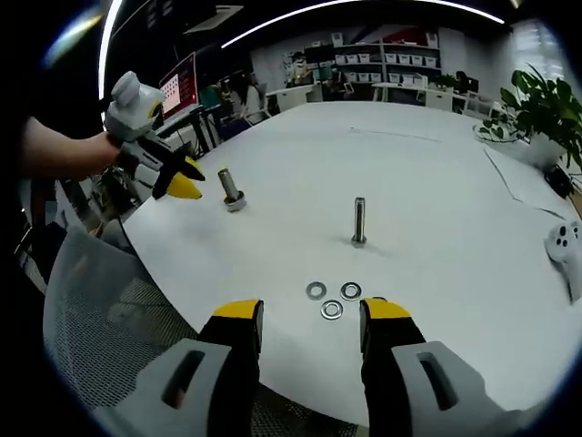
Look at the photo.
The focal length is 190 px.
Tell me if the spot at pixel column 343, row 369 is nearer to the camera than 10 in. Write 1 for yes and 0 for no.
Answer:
1
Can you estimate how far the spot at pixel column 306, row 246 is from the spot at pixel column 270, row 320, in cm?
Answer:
Around 9.3 cm.
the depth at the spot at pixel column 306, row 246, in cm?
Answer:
I'd estimate 22.0 cm.
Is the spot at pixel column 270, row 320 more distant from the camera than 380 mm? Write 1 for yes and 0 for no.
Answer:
0
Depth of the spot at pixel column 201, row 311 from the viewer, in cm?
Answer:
It's roughly 17.1 cm from the lens.
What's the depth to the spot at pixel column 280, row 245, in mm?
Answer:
It's 228 mm away.
